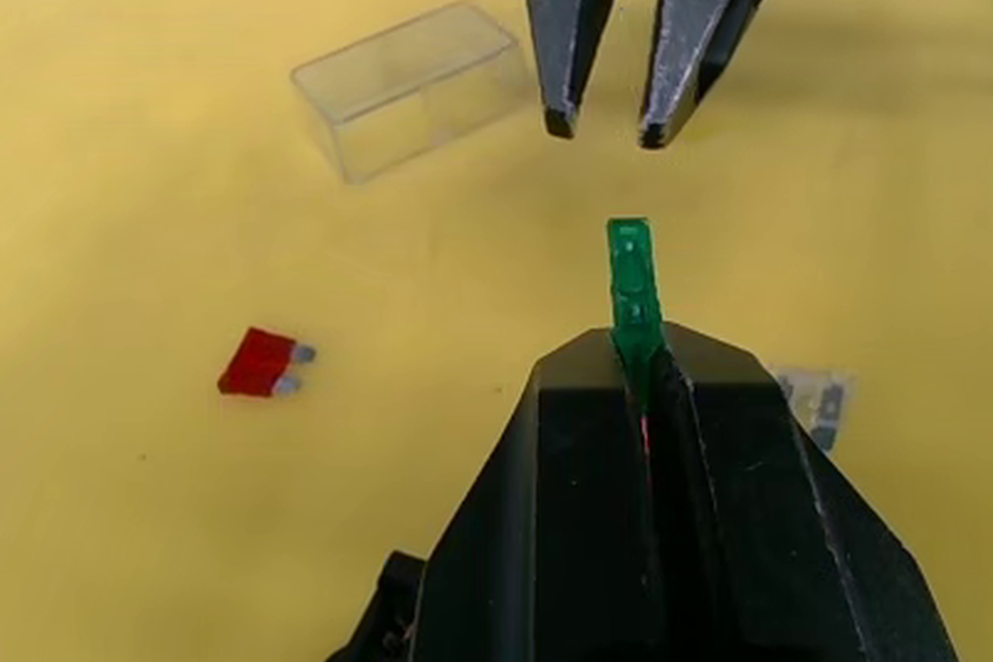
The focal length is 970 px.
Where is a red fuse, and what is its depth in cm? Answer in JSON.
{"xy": [260, 366], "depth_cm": 23.5}
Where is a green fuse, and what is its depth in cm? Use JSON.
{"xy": [633, 285], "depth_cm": 9.1}
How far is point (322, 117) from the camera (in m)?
0.300
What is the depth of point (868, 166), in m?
0.259
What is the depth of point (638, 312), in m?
0.091
